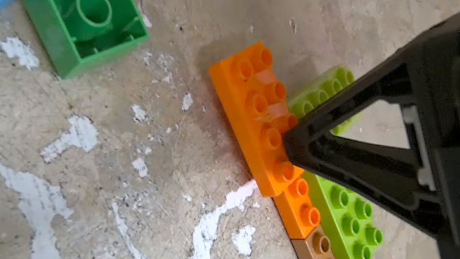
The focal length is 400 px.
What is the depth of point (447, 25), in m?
0.125
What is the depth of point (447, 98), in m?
0.113
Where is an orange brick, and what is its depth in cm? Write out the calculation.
Pixel: (248, 88)
Endpoints: (236, 55), (290, 183)
Span in pixels = sqrt((290 - 236)^2 + (183 - 55)^2) = 139 px
Actual span ≈ 6.2 cm
Depth = focal length * actual span / span in pixels = 400 * 6.2 / 139 = 17.8 cm
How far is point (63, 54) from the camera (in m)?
0.136
